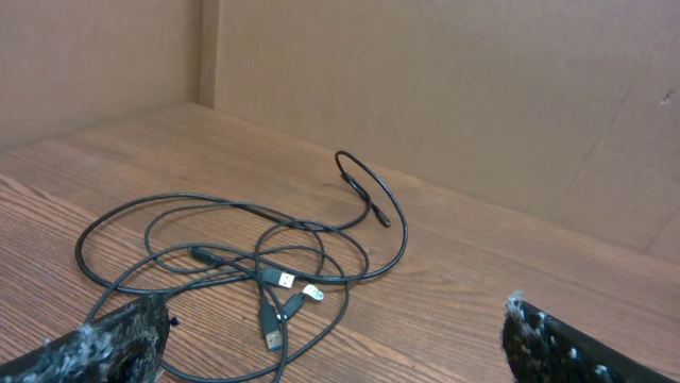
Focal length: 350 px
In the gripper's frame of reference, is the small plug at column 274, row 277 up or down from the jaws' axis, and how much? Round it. Down 15 cm
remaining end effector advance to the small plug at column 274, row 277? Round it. Approx. 19 cm
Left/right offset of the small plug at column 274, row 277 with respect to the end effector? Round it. Left 6 cm
